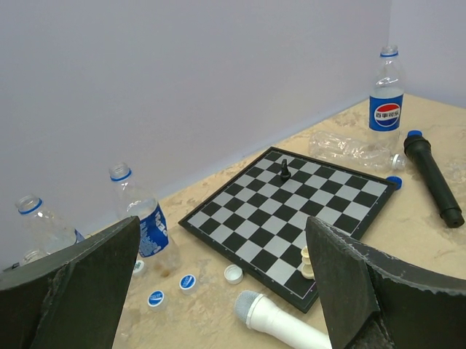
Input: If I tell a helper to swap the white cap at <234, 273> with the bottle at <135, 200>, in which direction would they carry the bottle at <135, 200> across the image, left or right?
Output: right
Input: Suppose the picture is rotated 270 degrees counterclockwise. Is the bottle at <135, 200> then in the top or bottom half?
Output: top
